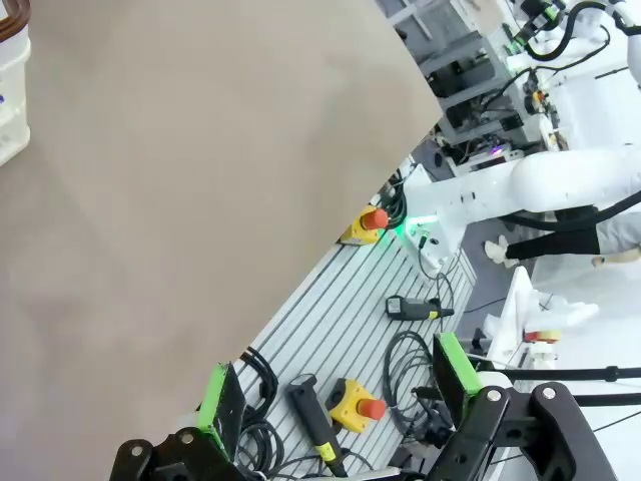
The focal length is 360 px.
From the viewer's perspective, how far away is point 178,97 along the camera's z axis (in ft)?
1.322

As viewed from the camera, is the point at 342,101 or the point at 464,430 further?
the point at 342,101

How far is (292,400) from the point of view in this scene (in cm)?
61.4

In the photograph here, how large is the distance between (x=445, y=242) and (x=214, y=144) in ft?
2.031

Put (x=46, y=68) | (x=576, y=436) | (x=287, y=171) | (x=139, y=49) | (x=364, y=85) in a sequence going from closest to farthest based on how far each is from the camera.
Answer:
(x=576, y=436), (x=46, y=68), (x=139, y=49), (x=287, y=171), (x=364, y=85)

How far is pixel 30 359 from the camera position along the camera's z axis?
11.01 inches

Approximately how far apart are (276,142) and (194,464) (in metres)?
0.476

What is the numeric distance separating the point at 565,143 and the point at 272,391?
2.585 meters

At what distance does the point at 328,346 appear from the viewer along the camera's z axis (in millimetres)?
700

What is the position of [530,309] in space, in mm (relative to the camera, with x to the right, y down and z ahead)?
(690, 169, 1093)

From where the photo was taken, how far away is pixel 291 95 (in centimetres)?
51.9

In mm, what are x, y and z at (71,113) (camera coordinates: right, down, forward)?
(-291, -166, 315)

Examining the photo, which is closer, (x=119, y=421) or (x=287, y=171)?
(x=119, y=421)

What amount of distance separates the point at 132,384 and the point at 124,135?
0.939ft

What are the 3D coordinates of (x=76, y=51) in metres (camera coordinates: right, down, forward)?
(-0.302, -0.250, 0.308)

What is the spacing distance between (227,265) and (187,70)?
0.870ft

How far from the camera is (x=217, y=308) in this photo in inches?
16.93

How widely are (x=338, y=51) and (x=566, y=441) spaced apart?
26.44 inches

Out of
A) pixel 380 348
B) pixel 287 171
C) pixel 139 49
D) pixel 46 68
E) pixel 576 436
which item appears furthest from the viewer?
pixel 380 348

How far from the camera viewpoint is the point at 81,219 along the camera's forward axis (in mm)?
329

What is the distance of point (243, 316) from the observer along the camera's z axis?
453 mm

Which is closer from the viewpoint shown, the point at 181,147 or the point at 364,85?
the point at 181,147

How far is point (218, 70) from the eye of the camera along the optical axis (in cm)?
43.9
